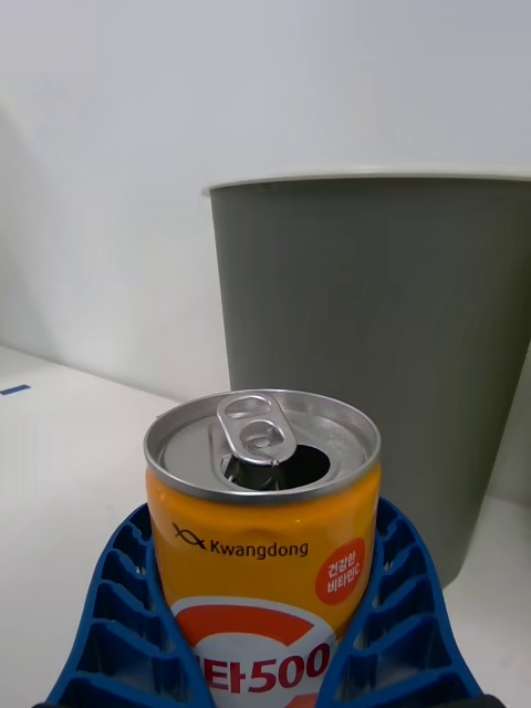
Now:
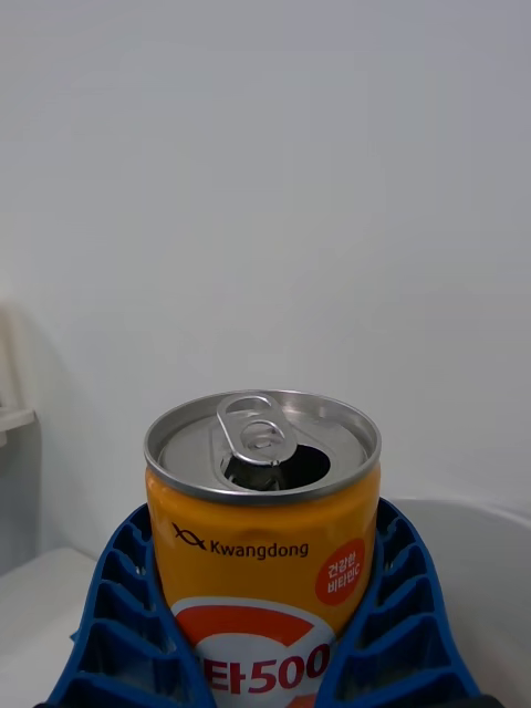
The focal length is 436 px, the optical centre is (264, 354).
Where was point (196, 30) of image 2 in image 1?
out of view
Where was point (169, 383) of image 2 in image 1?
[138, 116]
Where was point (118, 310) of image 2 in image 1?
[87, 33]
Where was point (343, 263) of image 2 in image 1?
out of view
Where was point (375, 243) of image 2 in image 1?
out of view
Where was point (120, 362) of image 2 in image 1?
[82, 101]
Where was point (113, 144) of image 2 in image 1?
out of view
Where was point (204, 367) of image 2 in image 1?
[180, 90]
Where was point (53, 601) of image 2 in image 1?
out of view
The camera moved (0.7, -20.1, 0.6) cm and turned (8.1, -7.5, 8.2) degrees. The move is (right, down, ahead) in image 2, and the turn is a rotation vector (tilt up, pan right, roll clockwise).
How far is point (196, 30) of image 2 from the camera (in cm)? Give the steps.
In image 1: out of view, so can't triangulate
Depth ≈ 40.2 cm
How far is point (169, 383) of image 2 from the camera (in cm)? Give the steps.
In image 1: (138, 116)
Lens distortion: small
Without the rotation = (138, 116) rotated by (-8.1, 7.5, -8.2) degrees = (178, 211)
Disparity in y = 211 - 383 = -172 px
Pixels from centre = 211 - 354 = -143 px
Depth = (focal length * move down - pixels from centre * move ahead) / disparity = (436 * (-20.1) - (-143) * 0.6) / (-172) = (-8763.6 - (-85.8)) / (-172) = -8677.8 / (-172) = 50.5 cm
